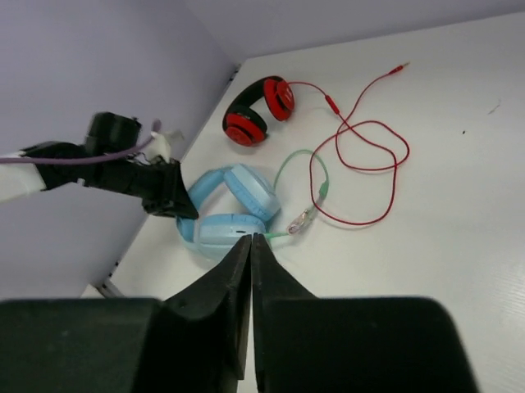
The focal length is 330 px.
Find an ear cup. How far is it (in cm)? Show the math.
Pixel: (280, 98)
Endpoints: (269, 77), (289, 117)
Apparent span = √((289 − 269)² + (117 − 77)²) = 45 px
True span ≈ 8.5 cm
Distance from the camera = focal length × true span ÷ apparent span = 330 × 8.5 ÷ 45 = 62.3 cm
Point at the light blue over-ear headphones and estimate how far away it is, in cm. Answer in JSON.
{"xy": [219, 232], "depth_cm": 52.3}
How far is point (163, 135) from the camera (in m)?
0.578
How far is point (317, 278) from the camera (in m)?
0.460
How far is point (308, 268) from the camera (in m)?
0.476
